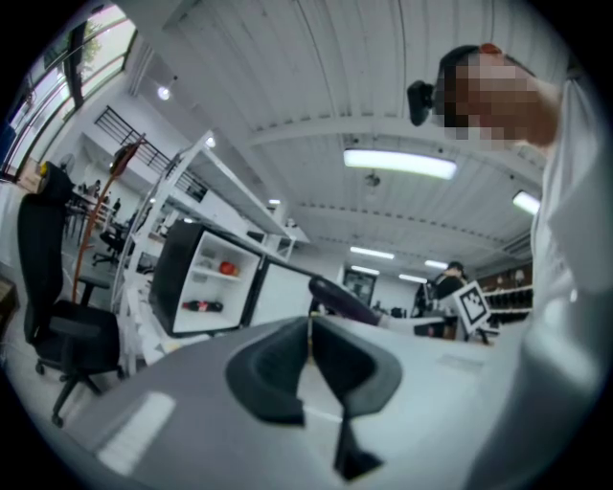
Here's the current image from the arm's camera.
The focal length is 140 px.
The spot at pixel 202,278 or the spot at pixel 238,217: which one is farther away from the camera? spot at pixel 238,217
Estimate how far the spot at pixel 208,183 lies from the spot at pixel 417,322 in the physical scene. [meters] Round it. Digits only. 2.0
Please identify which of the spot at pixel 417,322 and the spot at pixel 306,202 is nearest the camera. spot at pixel 417,322
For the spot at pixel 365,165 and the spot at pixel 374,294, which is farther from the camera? spot at pixel 374,294
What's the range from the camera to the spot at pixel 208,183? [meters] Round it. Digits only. 1.4
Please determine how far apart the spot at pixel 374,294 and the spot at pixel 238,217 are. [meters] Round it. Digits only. 6.0
